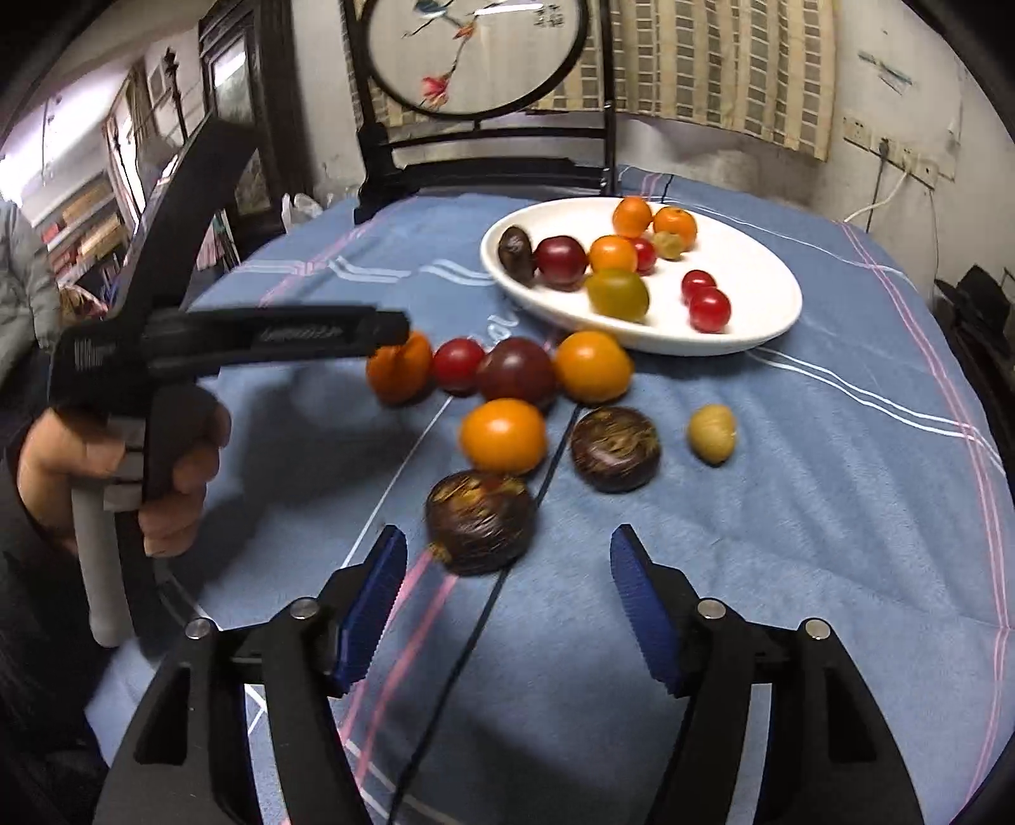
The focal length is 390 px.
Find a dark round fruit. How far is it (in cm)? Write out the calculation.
Pixel: (516, 368)
Edge pixels: (480, 365), (555, 375)
Size in pixels = sqrt((555 - 480)**2 + (375 - 365)**2) = 76 px
Real size ~ 3.7 cm
Distance = focal length * real size / size in pixels = 390 * 3.7 / 76 = 19.0 cm
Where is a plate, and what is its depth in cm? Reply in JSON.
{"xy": [762, 290], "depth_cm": 25.8}
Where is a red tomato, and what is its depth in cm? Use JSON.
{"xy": [710, 310], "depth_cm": 22.0}
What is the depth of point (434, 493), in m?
0.158
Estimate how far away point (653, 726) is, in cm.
10.4
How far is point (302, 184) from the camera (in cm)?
120.9
